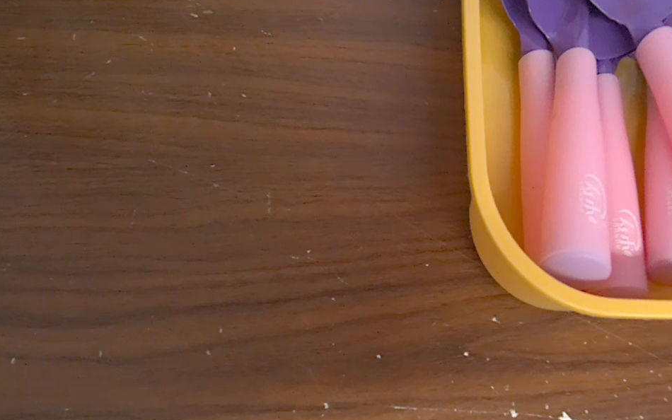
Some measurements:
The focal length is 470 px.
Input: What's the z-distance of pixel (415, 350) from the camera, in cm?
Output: 20.5 cm
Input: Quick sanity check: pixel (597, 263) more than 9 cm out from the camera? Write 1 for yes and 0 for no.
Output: 1
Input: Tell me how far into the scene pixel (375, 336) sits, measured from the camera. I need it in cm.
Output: 20.9 cm
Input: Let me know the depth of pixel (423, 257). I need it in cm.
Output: 21.7 cm
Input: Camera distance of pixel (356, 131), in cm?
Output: 23.6 cm
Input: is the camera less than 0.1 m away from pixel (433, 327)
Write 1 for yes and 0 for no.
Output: 0
